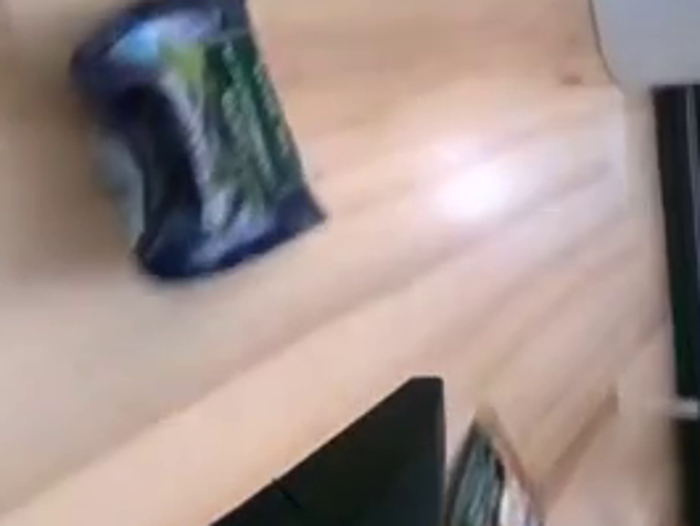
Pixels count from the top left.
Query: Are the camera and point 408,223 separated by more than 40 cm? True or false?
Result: False
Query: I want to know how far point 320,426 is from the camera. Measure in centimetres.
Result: 24.5 cm
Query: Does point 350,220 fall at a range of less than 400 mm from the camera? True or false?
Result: True
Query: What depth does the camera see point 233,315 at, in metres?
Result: 0.217 m
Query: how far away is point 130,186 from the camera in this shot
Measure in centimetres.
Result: 17.1 cm
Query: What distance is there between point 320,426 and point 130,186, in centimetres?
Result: 10.1 cm
